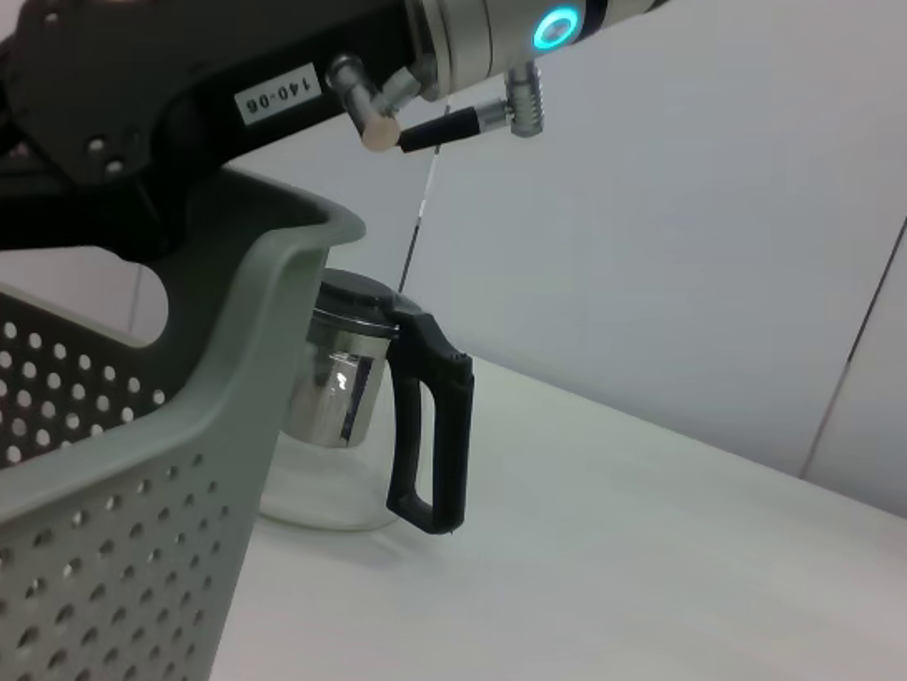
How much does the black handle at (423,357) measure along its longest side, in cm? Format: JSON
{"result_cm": 10.8}
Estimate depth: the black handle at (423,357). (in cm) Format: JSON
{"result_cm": 48.4}
